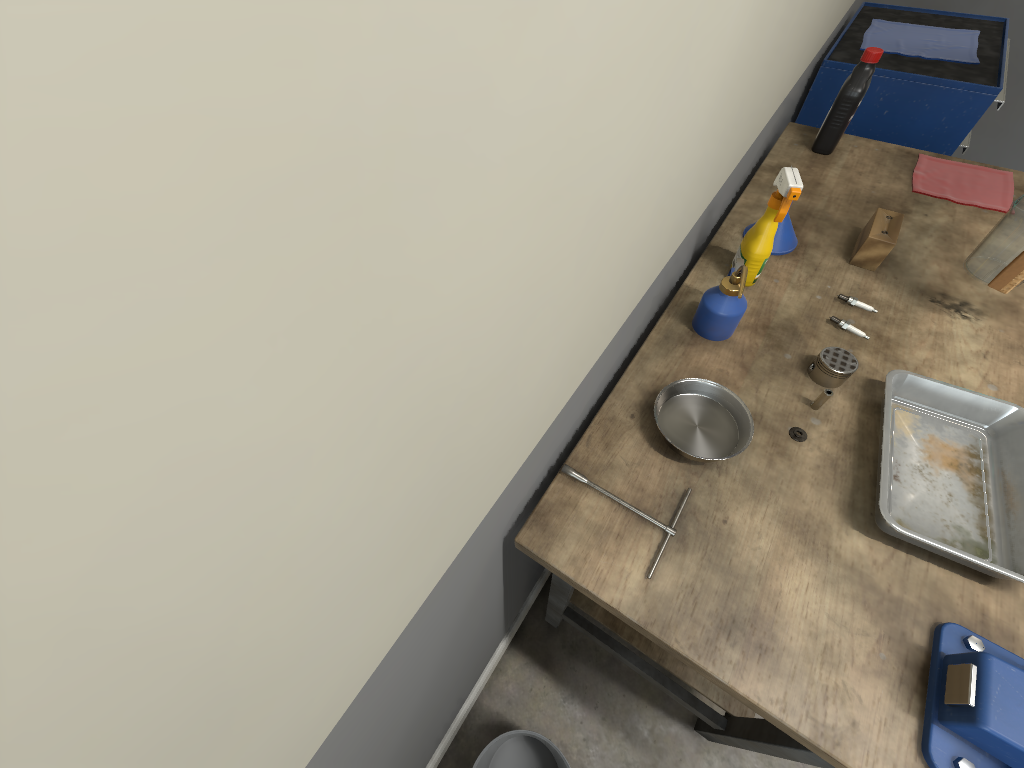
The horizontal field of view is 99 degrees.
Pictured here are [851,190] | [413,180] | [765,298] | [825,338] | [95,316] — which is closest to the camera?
[95,316]

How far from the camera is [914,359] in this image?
0.783 meters

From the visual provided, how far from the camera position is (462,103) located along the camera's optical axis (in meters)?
0.194

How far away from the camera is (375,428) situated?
0.818 ft

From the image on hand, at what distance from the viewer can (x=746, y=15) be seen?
507 millimetres

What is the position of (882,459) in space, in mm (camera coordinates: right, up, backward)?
(527, -107, -619)

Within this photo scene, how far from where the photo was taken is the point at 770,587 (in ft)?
1.883

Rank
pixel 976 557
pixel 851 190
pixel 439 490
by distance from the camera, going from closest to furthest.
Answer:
1. pixel 439 490
2. pixel 976 557
3. pixel 851 190

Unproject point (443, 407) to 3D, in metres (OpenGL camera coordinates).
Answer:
(-0.048, -0.017, -0.308)

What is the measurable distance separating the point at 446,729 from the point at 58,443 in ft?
4.193

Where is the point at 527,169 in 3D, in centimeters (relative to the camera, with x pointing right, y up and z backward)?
(0.9, 12.9, -26.2)

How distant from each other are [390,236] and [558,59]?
0.478ft

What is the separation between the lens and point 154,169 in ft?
0.373

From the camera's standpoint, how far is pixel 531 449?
0.564 metres

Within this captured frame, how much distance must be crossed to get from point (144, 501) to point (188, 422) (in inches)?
1.23

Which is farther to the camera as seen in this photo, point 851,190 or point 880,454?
point 851,190

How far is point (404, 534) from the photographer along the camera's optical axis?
34.9cm

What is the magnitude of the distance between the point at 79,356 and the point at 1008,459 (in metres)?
1.010

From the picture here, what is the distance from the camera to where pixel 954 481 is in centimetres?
64.5

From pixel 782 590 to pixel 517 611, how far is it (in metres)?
0.833

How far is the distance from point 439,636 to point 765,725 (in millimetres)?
712

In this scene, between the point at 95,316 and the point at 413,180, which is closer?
the point at 95,316

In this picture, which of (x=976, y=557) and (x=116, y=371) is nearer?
(x=116, y=371)
